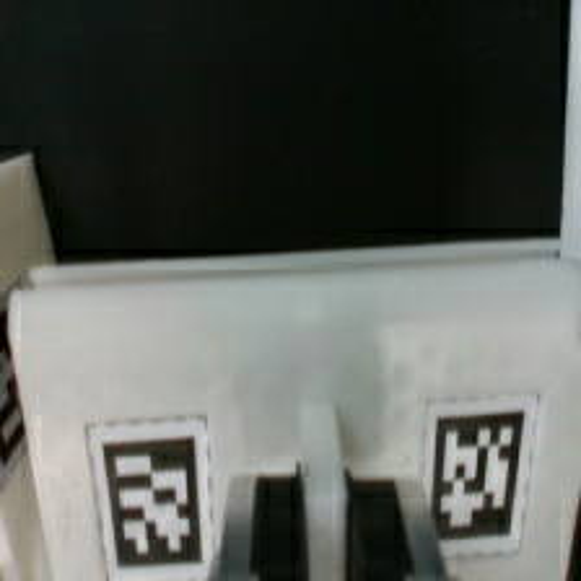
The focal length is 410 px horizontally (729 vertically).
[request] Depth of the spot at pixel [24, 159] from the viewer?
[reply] 12.6 centimetres
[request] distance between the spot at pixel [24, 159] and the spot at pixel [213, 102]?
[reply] 5.8 centimetres
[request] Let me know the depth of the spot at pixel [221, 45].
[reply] 12.7 centimetres
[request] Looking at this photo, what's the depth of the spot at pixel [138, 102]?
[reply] 13.0 centimetres
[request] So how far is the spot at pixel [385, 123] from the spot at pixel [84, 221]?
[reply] 10.1 centimetres
